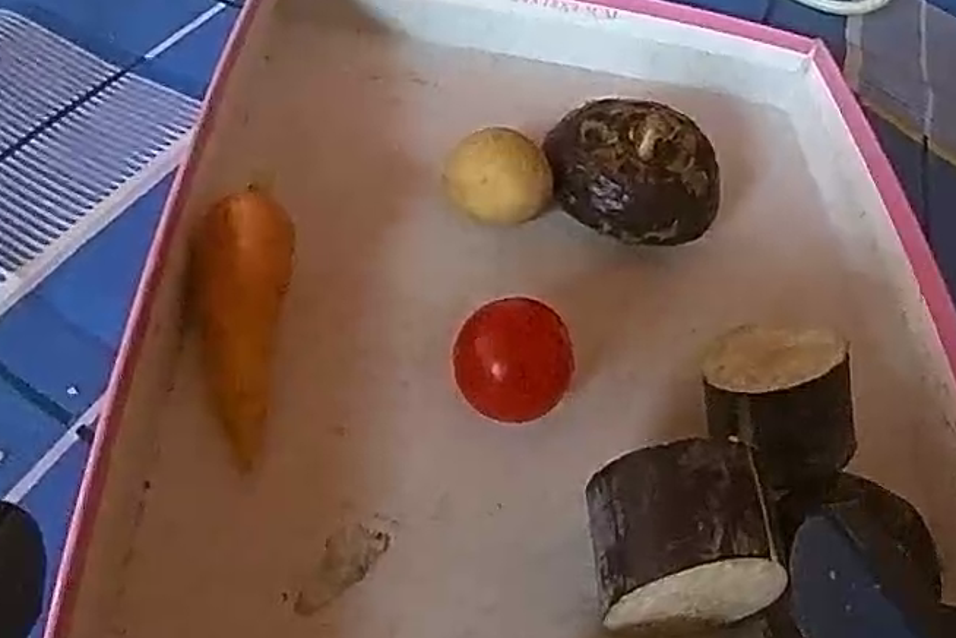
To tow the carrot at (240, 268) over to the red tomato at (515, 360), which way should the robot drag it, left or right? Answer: right
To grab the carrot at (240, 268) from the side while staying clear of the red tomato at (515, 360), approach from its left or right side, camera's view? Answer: left
